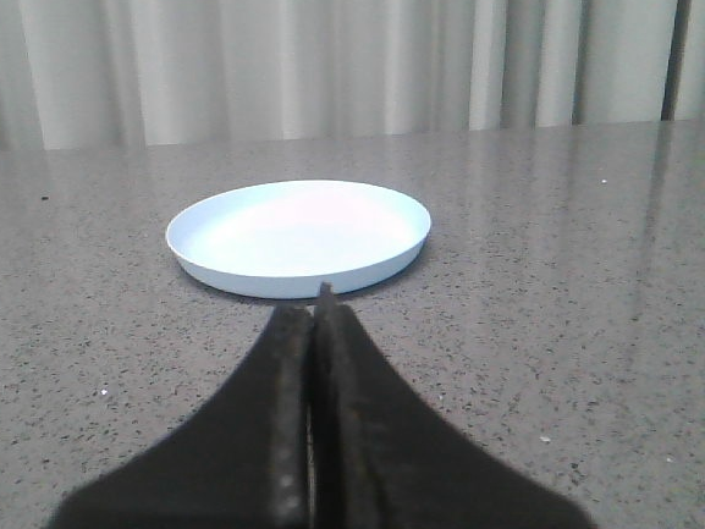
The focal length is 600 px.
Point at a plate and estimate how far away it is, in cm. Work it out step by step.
Position in the image: (285, 237)
Edge pixels: (170, 247), (428, 230)
Size in the image = √((428 − 170)² + (247 − 230)²) = 259 px
Real size ≈ 17.4 cm
Distance = focal length × real size ÷ size in the image = 600 × 17.4 ÷ 259 = 40.3 cm
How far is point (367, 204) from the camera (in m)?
0.483
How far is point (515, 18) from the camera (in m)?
0.747
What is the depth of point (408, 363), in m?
0.289
